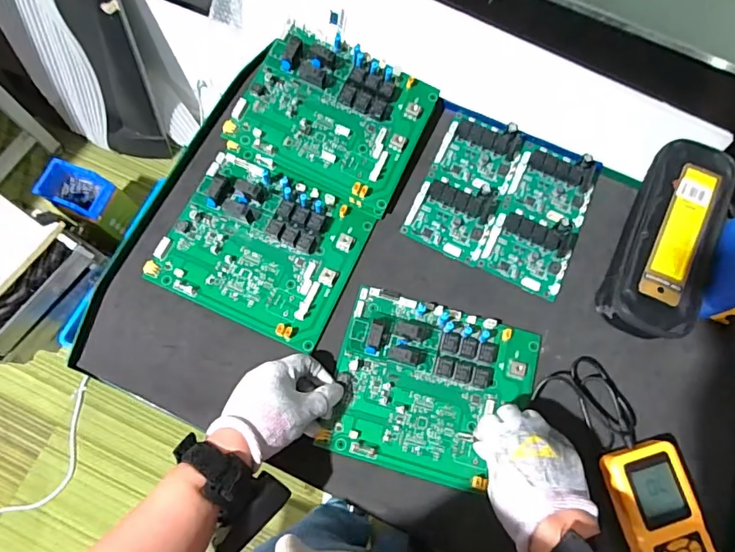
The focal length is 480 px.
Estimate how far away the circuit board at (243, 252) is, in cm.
53.0
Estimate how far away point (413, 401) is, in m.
0.474
